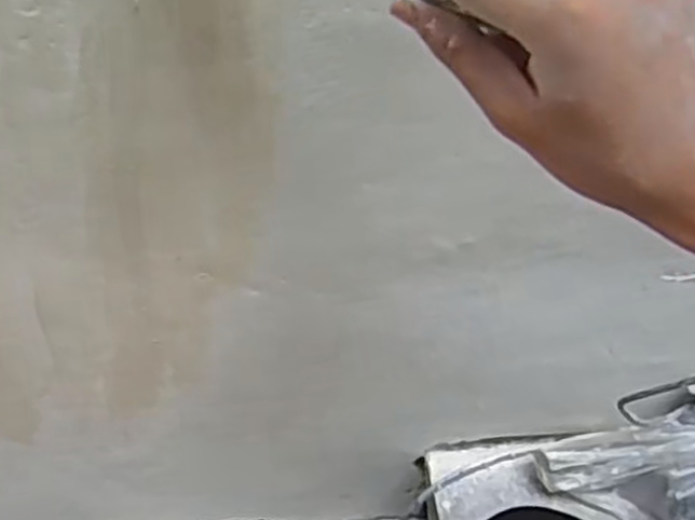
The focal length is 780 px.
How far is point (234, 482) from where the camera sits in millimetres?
759

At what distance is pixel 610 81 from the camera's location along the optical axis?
25.8cm

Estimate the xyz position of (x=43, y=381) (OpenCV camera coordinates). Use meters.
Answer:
(-0.236, 0.093, 0.588)

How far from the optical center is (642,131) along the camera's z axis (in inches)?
10.54

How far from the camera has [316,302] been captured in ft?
1.81

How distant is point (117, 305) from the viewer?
0.53m

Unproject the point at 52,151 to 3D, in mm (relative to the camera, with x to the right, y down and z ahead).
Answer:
(-169, -62, 424)

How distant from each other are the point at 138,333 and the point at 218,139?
0.19 meters

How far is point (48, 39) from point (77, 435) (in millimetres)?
396

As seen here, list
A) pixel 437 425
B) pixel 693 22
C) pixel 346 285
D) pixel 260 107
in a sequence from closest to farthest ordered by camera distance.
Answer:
pixel 693 22 < pixel 260 107 < pixel 346 285 < pixel 437 425

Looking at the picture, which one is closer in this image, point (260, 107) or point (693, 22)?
point (693, 22)

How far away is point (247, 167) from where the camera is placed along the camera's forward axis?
450 millimetres

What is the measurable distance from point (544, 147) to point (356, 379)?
376 mm

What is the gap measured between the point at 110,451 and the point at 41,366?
156mm

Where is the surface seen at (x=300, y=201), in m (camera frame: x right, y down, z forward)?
(-0.030, -0.037, 0.475)

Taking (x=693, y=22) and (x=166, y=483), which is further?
(x=166, y=483)

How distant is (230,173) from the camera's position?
450 millimetres

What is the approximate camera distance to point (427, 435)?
715 millimetres

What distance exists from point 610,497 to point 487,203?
341 mm

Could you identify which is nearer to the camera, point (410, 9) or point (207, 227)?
point (410, 9)

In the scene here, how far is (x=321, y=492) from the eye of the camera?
784mm

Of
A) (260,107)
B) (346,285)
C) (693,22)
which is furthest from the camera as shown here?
(346,285)

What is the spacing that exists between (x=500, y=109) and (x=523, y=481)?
0.51m
